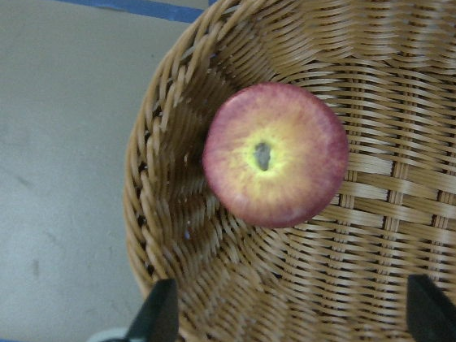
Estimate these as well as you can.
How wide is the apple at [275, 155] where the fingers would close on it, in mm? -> 65 mm.
